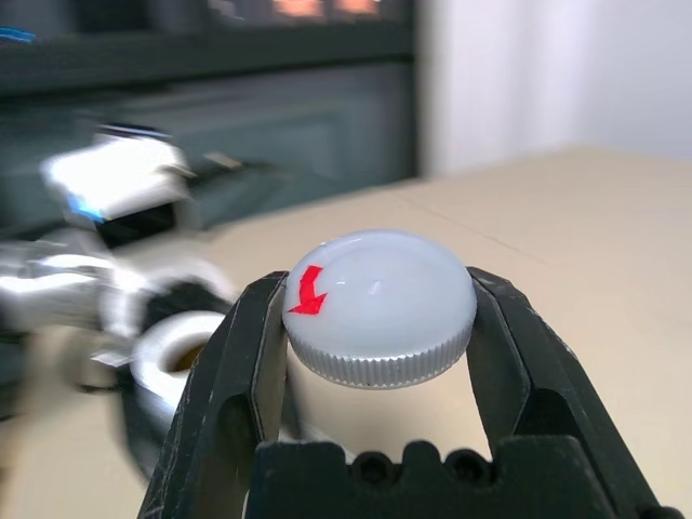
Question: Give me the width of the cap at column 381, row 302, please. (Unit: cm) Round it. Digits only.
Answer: 5

